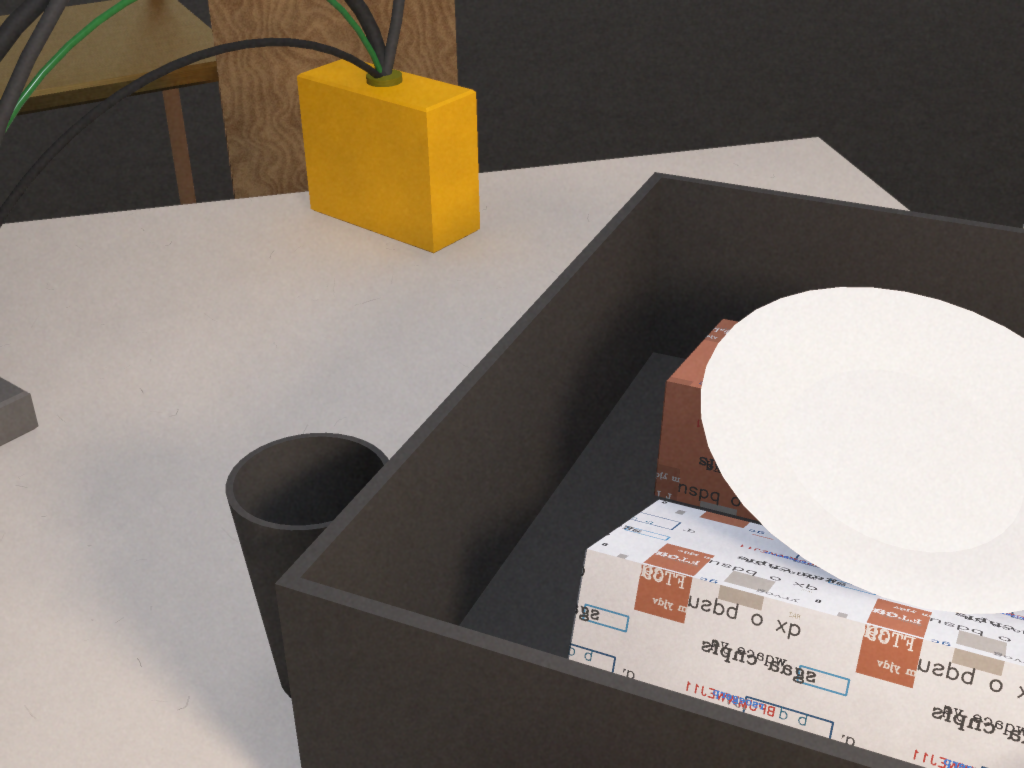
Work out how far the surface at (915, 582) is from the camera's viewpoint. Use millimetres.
493
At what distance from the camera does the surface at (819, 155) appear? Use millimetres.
1093
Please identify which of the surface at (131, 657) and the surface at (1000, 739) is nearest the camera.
surface at (1000, 739)
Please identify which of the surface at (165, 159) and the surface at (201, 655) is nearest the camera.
surface at (201, 655)
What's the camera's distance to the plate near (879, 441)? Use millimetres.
557
